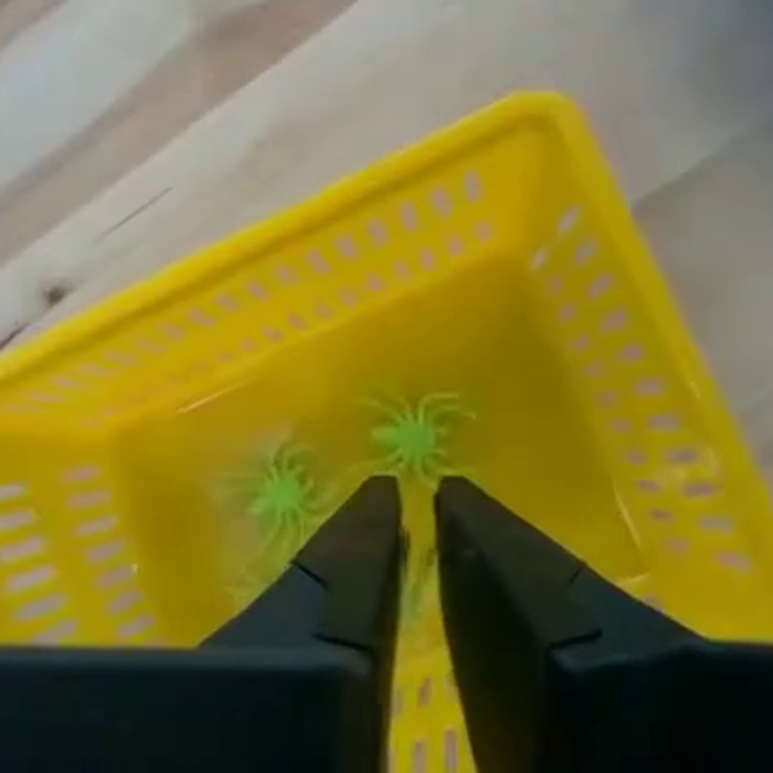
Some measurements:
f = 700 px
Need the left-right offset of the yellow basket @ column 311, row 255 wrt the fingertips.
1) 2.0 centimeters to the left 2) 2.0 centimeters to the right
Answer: 1) 2.0 centimeters to the left
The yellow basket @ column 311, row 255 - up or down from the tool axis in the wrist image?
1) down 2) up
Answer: 2) up
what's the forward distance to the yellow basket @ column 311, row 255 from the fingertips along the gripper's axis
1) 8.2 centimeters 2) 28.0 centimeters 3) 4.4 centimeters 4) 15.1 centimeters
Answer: 3) 4.4 centimeters
